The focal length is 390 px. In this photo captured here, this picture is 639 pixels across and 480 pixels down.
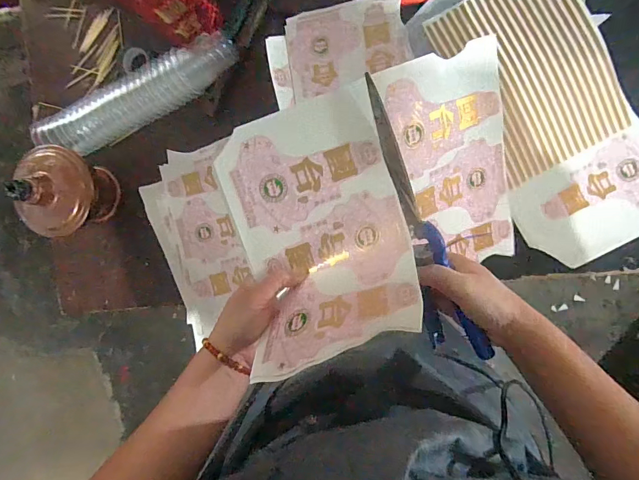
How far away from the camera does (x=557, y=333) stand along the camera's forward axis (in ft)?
1.11

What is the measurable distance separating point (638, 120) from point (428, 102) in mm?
286

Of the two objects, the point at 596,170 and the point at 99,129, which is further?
the point at 99,129

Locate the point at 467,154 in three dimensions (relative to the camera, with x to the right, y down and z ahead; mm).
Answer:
(164, -94, 431)

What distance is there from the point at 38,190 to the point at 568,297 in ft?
4.42

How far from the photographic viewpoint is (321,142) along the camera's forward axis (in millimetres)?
390

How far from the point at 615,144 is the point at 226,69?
0.51 meters

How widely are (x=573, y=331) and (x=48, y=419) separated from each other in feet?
6.44

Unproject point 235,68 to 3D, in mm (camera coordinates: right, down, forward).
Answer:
(-117, -236, 537)

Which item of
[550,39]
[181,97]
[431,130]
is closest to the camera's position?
[431,130]

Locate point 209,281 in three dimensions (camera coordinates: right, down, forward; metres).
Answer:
(-0.163, 0.061, 0.579)

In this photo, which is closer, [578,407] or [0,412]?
[578,407]

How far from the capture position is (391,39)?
49.4 centimetres

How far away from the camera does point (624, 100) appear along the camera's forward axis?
46.7 centimetres

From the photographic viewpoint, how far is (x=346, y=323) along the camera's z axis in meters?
0.33

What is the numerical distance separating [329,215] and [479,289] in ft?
0.52

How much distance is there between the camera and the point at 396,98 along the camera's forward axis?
377 mm

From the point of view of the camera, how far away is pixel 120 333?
1363 millimetres

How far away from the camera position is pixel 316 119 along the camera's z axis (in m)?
0.39

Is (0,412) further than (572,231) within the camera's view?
Yes

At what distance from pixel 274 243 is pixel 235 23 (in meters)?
0.33

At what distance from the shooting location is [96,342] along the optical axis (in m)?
1.40

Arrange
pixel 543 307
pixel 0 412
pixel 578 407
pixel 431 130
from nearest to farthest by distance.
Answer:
pixel 578 407
pixel 431 130
pixel 543 307
pixel 0 412
